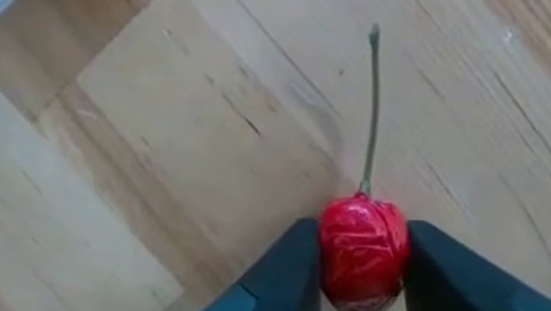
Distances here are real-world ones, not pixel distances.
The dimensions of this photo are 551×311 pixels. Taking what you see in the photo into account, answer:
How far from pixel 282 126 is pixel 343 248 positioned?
0.099 feet

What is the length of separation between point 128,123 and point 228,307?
60mm

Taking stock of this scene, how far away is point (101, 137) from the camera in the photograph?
4.62 inches

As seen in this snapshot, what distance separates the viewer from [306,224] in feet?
0.331

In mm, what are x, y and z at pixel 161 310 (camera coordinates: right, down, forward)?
(-26, 35, 121)

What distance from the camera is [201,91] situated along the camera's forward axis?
11.3 cm

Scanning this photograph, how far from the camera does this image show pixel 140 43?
0.113 meters

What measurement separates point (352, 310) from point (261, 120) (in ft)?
0.141

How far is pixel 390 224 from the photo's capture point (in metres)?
0.097

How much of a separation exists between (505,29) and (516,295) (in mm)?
57

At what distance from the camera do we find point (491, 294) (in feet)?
0.228

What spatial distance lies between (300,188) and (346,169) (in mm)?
11

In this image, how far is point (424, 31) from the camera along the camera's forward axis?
104 millimetres

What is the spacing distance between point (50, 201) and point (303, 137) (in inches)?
2.35

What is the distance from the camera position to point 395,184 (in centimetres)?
11.0

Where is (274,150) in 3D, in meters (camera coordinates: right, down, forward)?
(0.000, -0.001, 0.112)

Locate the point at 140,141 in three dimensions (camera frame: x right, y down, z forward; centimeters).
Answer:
(-2.9, -0.3, 11.6)

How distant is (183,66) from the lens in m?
0.113
